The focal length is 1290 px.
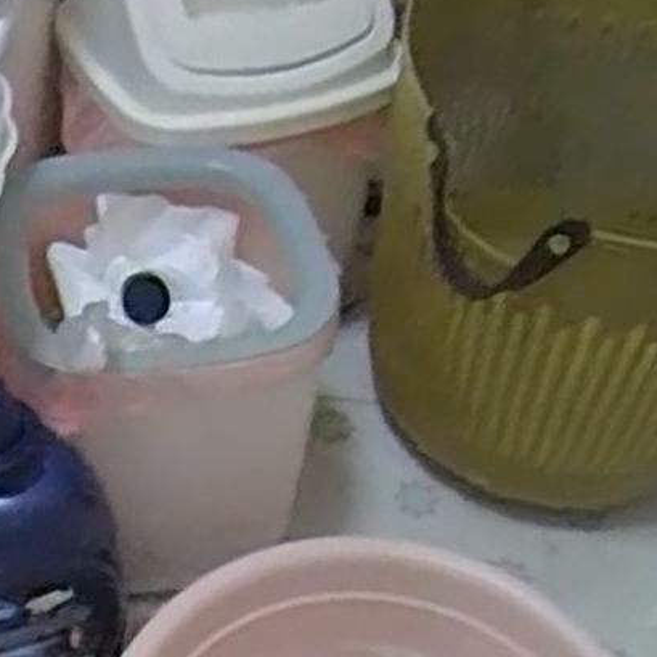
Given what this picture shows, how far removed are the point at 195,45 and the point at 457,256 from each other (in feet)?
0.876

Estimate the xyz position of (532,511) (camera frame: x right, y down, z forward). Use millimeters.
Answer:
(174, 157, 1101)

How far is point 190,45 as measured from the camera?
992 mm

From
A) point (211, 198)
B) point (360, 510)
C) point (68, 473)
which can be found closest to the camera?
point (68, 473)

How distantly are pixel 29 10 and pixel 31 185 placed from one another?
16.6 cm

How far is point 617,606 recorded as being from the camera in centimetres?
106.5

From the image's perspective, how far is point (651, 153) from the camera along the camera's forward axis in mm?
1249

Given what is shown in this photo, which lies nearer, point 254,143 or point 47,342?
point 47,342

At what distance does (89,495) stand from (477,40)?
651mm

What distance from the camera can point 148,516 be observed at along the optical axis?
91.5 cm

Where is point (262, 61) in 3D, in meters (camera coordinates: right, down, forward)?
(-0.051, -0.200, 1.001)

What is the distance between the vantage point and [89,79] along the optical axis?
101.0cm

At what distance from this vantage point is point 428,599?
0.891 m

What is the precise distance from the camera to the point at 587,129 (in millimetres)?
1290

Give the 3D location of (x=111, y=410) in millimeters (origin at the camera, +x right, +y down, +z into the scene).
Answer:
(-140, 53, 825)

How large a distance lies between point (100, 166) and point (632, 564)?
0.540 meters

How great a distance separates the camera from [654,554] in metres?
1.074

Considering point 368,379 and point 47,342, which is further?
point 368,379

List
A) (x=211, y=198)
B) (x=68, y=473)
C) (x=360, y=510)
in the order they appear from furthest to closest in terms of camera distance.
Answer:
(x=360, y=510) → (x=211, y=198) → (x=68, y=473)

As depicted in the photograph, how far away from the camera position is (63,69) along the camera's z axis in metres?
1.033

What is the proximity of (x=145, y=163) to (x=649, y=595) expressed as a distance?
53.7cm

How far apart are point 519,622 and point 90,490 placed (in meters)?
0.303
